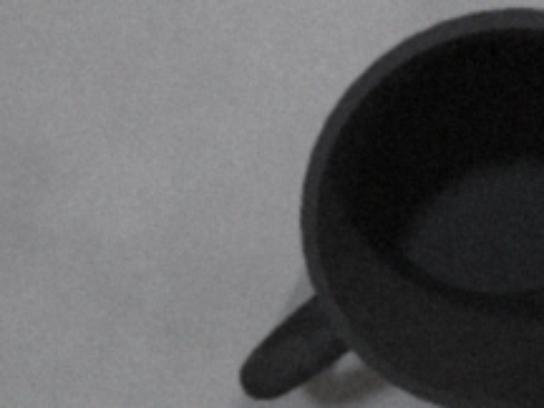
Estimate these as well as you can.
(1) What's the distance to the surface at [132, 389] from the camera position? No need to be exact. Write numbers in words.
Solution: Ten inches.
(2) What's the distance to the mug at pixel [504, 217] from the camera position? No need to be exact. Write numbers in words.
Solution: Eight inches.
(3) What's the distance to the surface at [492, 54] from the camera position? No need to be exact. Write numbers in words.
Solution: Eight inches.
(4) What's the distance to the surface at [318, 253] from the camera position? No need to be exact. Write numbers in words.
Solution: Six inches.
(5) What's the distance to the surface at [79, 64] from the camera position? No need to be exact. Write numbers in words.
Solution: Nine inches.
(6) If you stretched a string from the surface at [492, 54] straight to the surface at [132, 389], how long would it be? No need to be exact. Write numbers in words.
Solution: Six inches.
